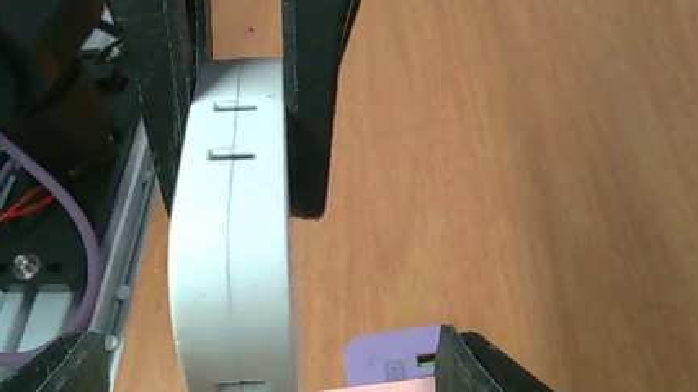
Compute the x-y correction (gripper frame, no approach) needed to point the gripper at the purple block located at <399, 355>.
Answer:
Right 5.3 centimetres, down 12.3 centimetres.
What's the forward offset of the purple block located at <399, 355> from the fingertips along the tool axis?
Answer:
Approximately 12.8 centimetres.
